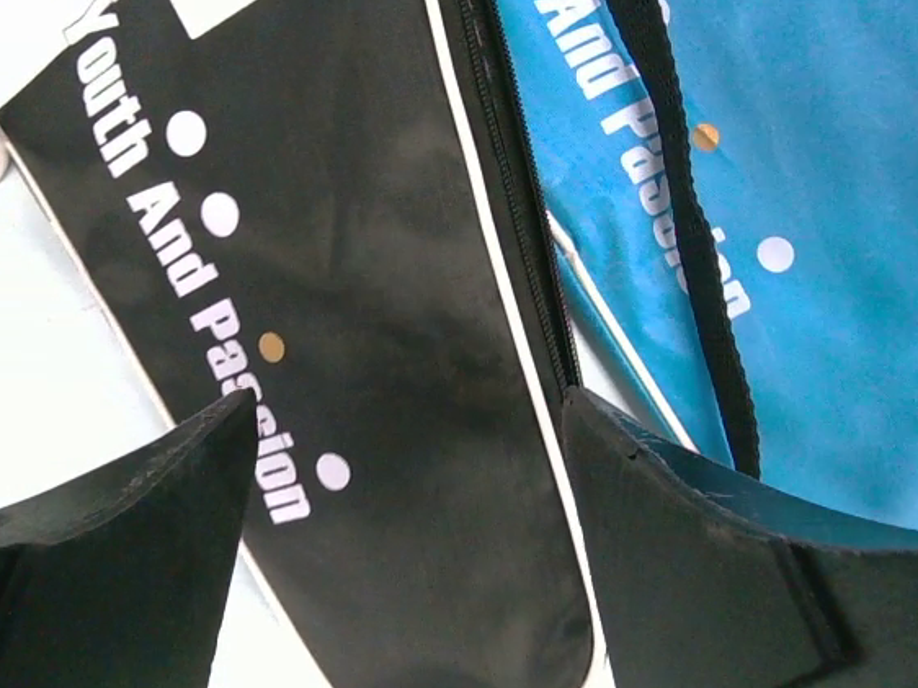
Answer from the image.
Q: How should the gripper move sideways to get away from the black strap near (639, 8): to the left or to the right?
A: Left
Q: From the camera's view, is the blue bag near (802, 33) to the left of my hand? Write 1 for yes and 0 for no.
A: 0
